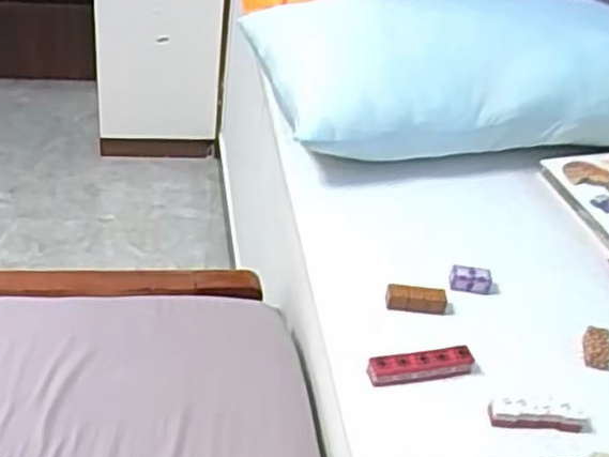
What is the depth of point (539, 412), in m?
0.668
